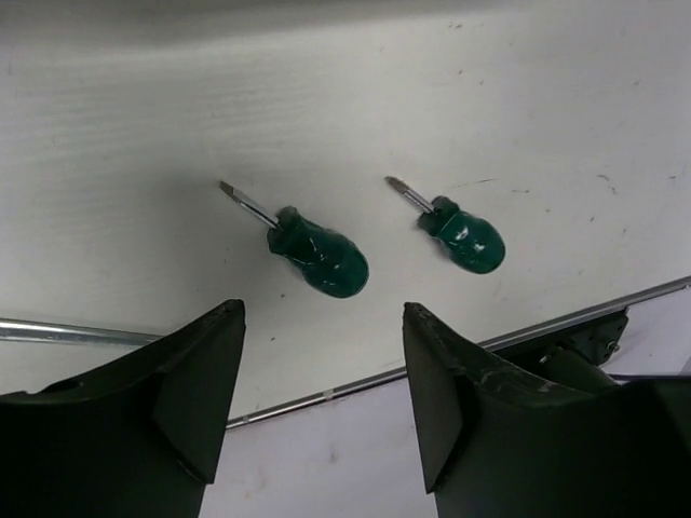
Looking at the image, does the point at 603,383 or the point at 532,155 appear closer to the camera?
the point at 532,155

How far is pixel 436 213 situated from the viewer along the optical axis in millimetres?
262

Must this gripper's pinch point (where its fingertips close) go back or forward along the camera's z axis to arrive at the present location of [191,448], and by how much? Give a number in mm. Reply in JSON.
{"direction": "back", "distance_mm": 51}

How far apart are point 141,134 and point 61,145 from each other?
0.033m

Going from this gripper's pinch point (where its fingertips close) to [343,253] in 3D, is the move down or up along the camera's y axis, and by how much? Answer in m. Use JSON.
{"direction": "up", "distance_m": 0.022}

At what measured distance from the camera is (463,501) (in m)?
0.081

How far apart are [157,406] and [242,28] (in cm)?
16.4

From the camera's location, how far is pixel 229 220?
8.90 inches

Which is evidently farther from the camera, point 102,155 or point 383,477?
point 383,477

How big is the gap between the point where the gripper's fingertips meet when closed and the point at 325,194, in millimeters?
106

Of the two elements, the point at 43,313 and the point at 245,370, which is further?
the point at 245,370

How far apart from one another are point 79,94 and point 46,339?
12.9 cm

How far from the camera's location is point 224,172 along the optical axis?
0.694ft

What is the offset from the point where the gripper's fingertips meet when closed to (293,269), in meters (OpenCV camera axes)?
(-0.021, -0.013, 0.108)

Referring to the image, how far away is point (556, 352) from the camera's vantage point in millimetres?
403

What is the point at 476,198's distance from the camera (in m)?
0.283

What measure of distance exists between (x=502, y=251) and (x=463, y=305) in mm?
75

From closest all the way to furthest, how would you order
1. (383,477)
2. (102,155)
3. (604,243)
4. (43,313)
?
(102,155) → (43,313) → (604,243) → (383,477)

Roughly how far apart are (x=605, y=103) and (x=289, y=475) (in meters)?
0.377

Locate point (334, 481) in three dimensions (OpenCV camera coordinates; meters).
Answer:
(-0.003, 0.208, 0.401)

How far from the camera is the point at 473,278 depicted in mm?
325

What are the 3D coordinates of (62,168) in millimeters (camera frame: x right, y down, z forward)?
(-121, -41, 184)

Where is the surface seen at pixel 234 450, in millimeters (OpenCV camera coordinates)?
(-78, 143, 323)

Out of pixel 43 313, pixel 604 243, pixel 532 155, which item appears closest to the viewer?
pixel 43 313

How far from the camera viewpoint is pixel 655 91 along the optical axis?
0.292 m

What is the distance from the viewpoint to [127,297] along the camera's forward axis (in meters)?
0.227

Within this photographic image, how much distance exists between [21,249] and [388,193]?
0.626 ft
